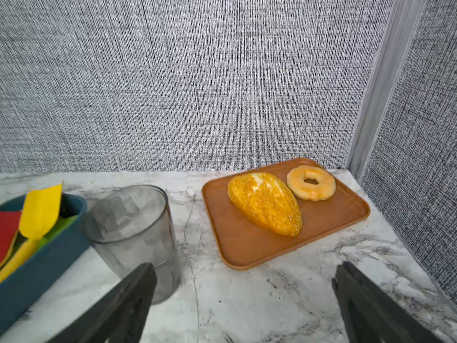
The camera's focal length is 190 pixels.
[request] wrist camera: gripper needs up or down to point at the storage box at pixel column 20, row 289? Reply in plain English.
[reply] In the wrist camera frame, the gripper points at the storage box by going down.
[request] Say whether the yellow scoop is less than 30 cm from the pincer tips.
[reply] No
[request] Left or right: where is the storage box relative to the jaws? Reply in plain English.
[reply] To bring the tool in line with the storage box, nudge it left.
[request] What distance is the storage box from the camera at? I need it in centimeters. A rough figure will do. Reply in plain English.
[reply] In camera coordinates, the storage box has a depth of 24 cm.
